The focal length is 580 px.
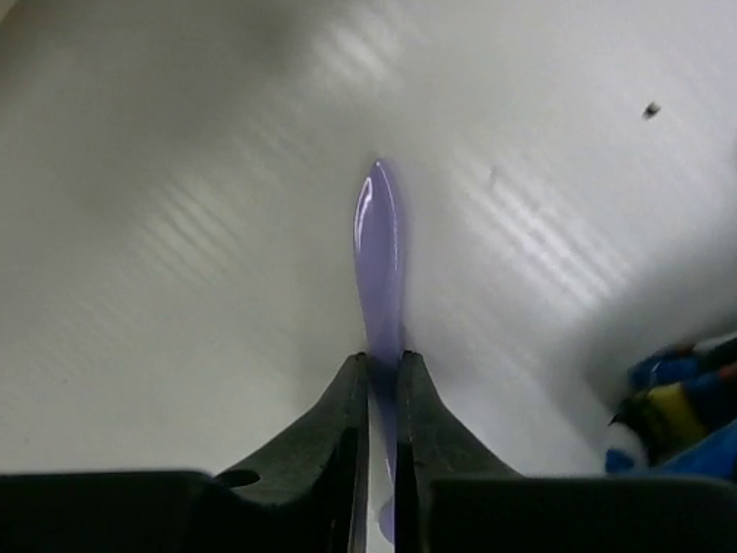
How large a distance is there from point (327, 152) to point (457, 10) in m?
0.04

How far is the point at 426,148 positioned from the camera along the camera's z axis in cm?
13.5

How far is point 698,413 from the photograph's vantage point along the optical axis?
128mm

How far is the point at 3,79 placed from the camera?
0.14m

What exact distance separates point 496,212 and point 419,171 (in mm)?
21

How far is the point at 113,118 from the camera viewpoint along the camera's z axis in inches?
5.43

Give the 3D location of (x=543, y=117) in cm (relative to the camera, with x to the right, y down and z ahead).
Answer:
(4.0, -3.7, 13.1)

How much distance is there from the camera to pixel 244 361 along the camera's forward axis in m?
0.15

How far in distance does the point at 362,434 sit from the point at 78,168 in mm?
97

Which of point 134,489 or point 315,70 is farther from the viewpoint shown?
point 315,70

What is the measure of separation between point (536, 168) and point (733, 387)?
67mm

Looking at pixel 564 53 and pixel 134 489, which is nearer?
pixel 134 489

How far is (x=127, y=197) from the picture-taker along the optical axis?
0.14 meters

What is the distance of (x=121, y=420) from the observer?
6.36 inches

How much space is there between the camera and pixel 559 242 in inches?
5.47

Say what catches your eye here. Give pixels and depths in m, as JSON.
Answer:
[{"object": "slim purple stick", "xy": [380, 248], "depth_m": 0.139}]

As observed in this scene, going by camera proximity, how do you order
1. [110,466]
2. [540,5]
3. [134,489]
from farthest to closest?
[110,466] > [540,5] > [134,489]

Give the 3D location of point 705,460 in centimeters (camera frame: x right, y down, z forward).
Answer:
(6.9, 3.7, 11.1)
